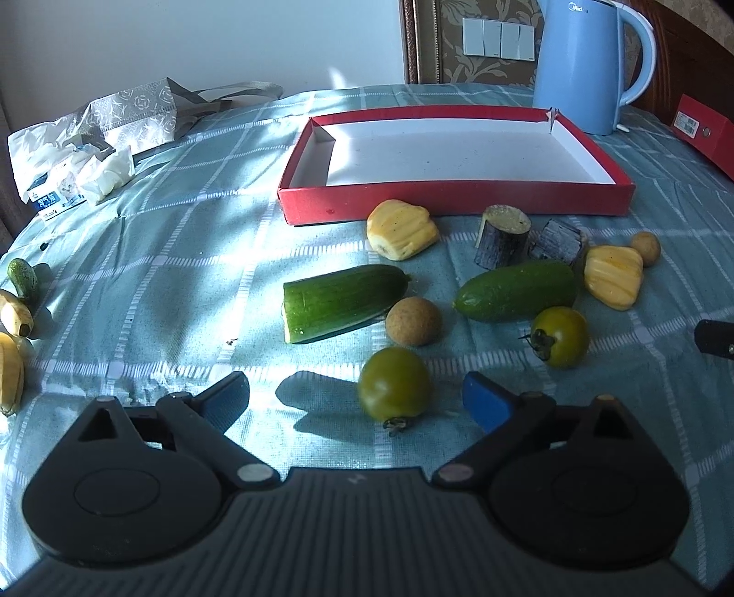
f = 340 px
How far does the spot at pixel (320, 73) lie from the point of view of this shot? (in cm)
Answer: ~66.9 cm.
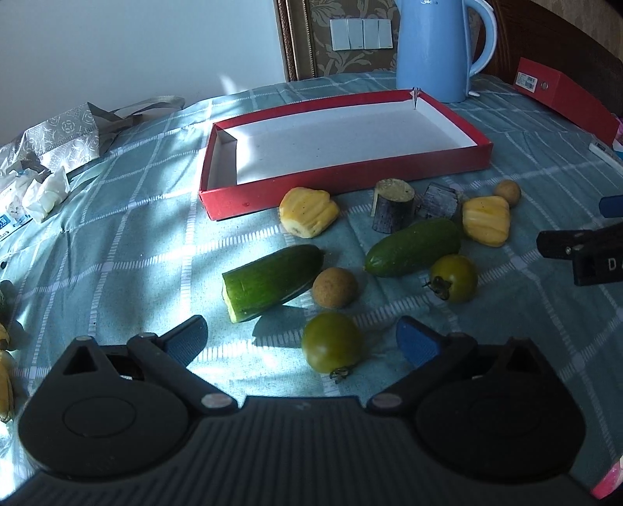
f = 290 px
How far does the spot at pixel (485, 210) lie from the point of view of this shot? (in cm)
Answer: ~20.9 cm.
